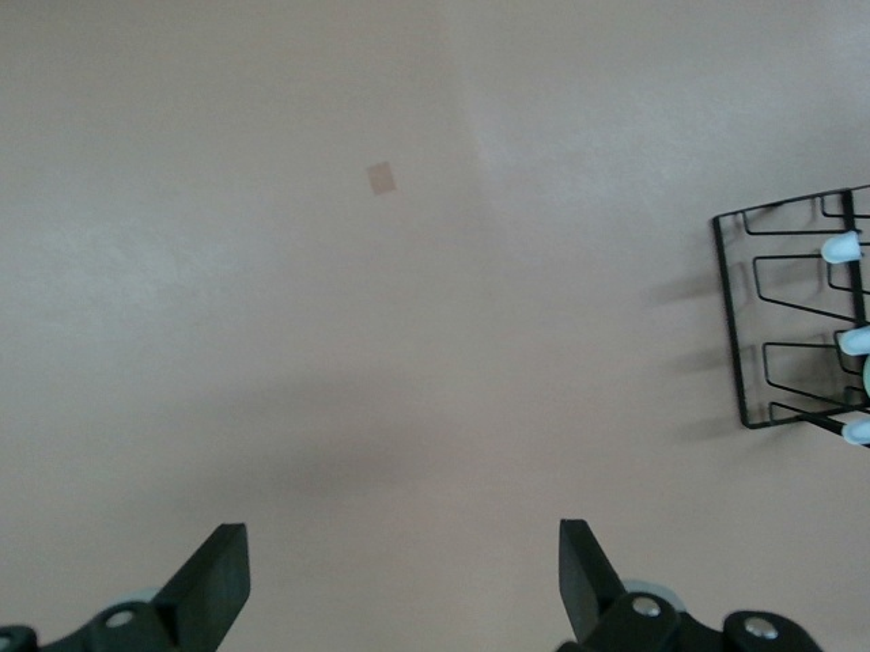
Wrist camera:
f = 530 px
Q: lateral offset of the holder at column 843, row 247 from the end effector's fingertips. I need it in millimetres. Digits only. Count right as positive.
306
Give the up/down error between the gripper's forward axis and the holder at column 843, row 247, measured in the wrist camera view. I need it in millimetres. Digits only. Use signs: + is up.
104
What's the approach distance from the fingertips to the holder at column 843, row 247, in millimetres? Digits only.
228
